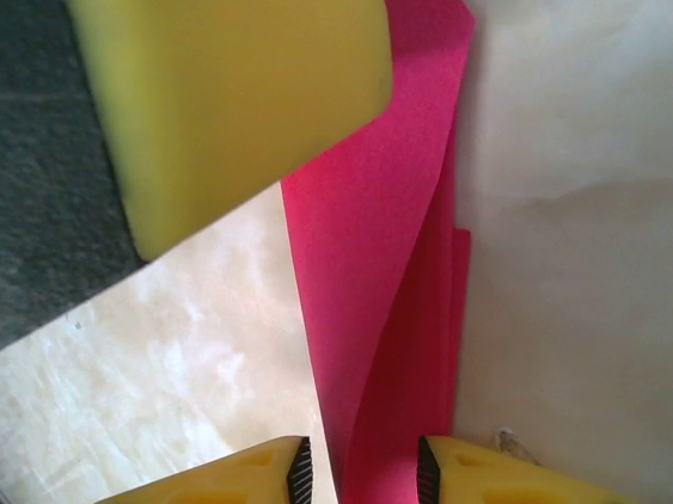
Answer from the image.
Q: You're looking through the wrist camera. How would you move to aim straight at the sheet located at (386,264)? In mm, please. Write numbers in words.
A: right four millimetres and up thirty-seven millimetres
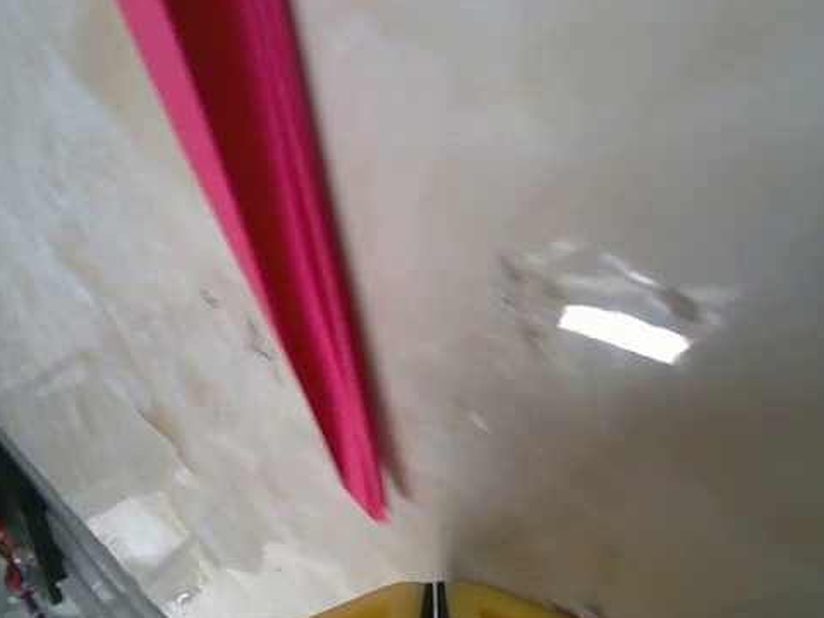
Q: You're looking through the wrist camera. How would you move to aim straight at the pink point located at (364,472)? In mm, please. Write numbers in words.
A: left ten millimetres and up seventeen millimetres
